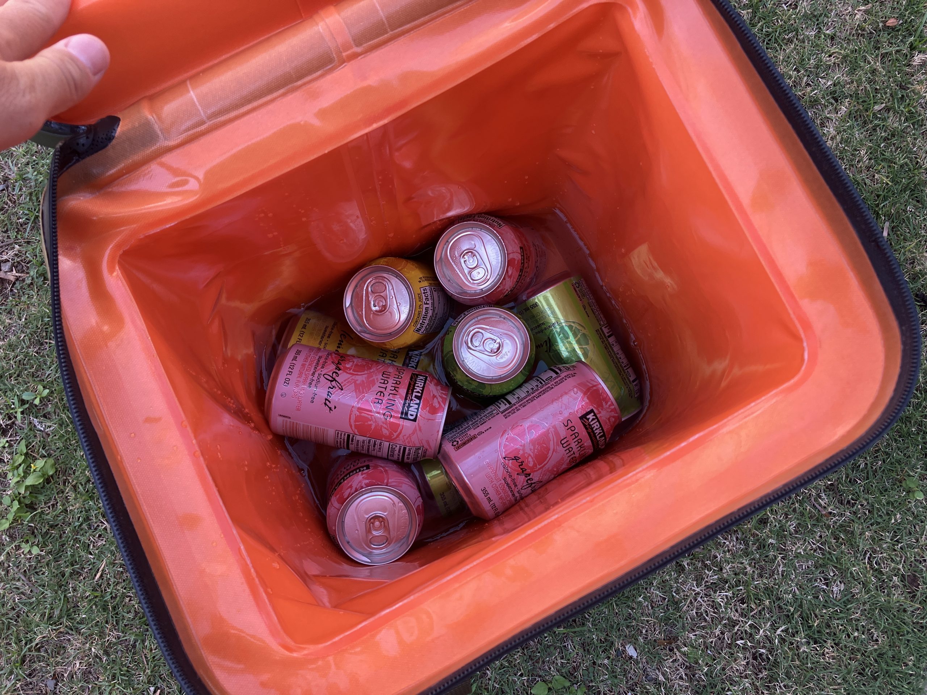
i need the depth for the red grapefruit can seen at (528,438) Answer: Around 45.2 cm
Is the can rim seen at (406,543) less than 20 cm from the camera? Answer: No
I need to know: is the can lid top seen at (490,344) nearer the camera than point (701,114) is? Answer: No
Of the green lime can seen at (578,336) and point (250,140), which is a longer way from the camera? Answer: The green lime can seen at (578,336)
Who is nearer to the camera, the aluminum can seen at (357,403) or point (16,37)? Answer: Point (16,37)
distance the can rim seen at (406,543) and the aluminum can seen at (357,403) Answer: Around 9.5 cm
